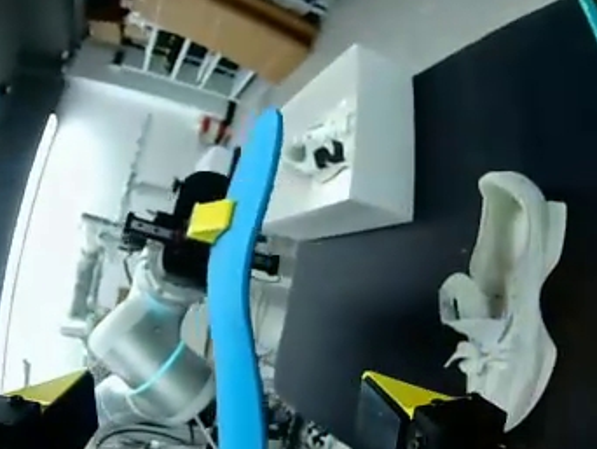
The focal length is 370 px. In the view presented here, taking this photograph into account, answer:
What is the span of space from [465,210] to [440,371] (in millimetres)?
232

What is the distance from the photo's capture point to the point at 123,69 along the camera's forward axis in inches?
173.53

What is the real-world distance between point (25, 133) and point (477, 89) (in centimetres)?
509.2

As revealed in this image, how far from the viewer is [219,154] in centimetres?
177.4

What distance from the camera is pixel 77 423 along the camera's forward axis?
8.1 centimetres

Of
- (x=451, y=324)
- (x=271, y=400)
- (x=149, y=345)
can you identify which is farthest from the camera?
(x=271, y=400)

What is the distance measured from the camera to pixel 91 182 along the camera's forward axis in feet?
13.591

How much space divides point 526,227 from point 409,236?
0.913 ft

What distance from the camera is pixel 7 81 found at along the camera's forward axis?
348.6 centimetres

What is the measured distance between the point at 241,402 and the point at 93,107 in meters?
5.117

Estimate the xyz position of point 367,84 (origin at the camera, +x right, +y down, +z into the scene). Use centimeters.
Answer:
(12.6, -23.9, 60.2)

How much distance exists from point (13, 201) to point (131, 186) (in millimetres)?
1716

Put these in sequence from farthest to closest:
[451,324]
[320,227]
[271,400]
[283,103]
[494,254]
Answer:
1. [283,103]
2. [271,400]
3. [320,227]
4. [494,254]
5. [451,324]

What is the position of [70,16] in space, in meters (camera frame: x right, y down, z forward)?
(-2.753, -2.775, 3.543)

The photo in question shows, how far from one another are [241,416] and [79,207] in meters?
4.701

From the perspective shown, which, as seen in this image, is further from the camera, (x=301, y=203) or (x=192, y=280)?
(x=301, y=203)

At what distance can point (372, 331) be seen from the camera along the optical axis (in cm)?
62.3

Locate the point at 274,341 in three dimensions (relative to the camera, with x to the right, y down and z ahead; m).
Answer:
(-0.150, 0.817, 2.503)

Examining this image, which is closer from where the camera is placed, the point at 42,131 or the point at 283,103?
the point at 283,103

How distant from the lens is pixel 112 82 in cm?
434.4

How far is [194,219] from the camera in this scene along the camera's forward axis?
0.261 metres

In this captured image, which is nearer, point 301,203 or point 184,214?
point 184,214

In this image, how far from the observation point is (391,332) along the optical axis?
582mm
